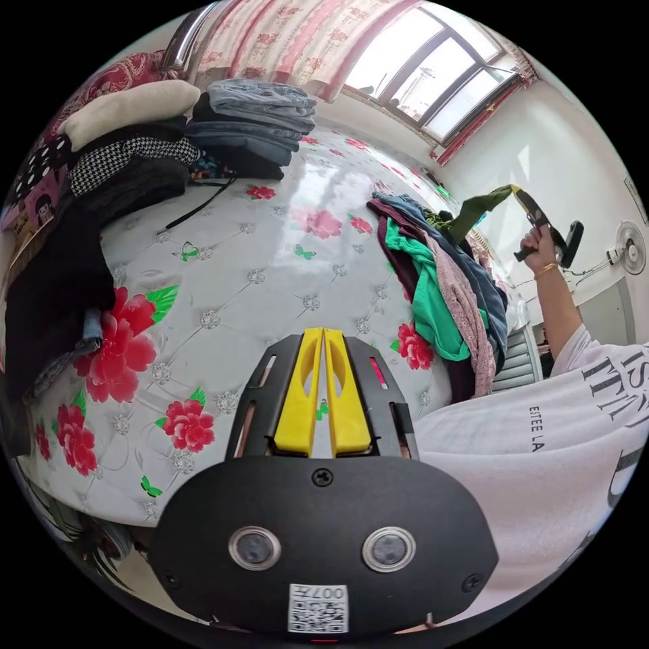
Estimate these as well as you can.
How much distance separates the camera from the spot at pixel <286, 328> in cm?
32.8 centimetres

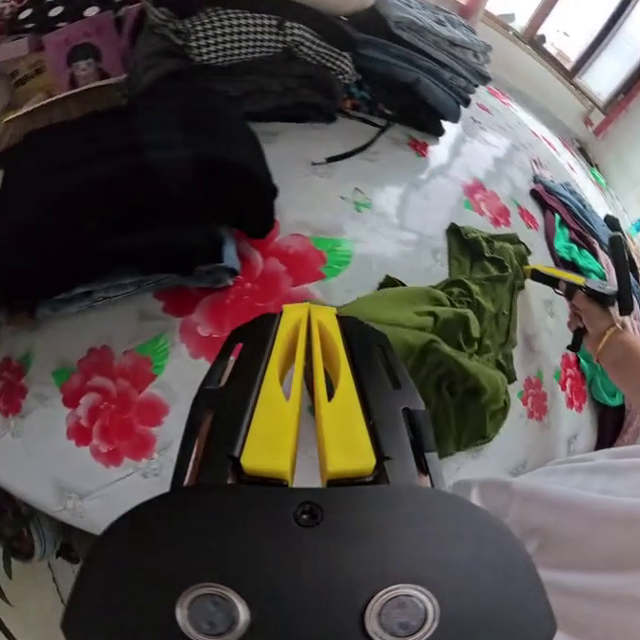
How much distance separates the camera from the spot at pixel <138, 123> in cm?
19.2 centimetres

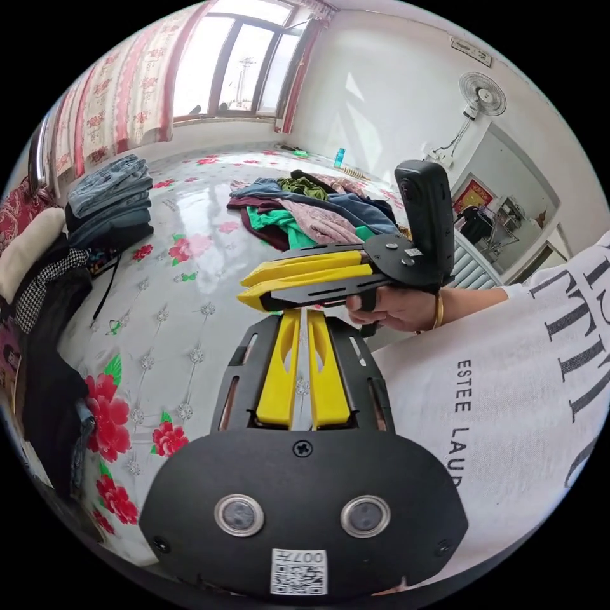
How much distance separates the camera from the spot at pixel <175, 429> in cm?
22.9 centimetres

